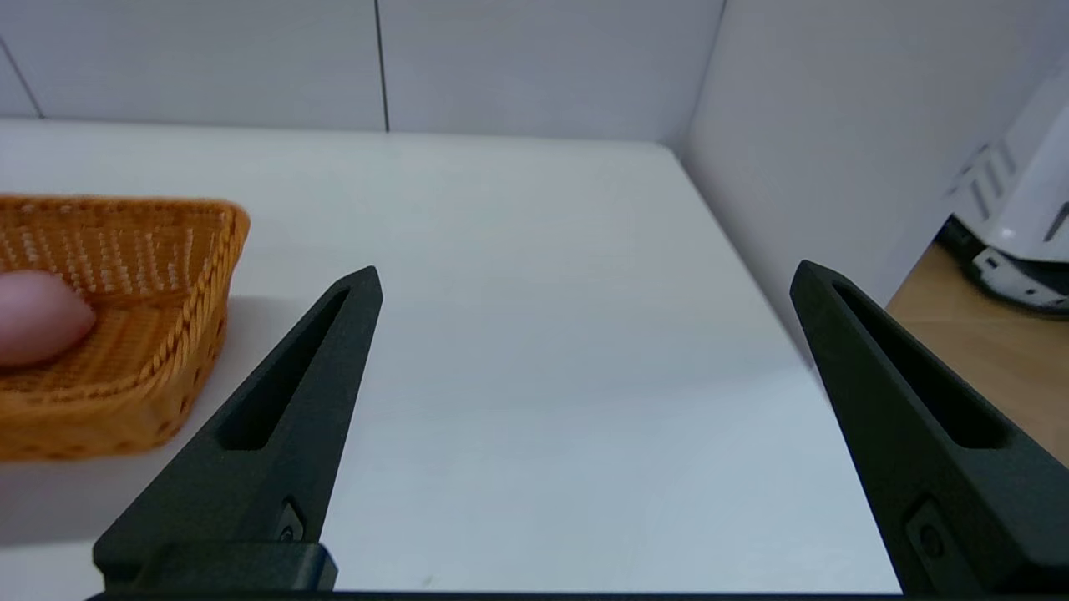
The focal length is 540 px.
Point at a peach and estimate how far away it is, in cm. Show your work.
Position in the image: (37, 316)
Opposite edges: (47, 273), (47, 360)
Span in the image = 360 - 273 = 87 px
Physical span ≈ 5.9 cm
Distance = focal length · physical span / span in the image = 540 · 5.9 / 87 = 36.6 cm
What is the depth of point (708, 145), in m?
0.687
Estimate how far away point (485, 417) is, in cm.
37.8
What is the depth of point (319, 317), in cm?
10.4
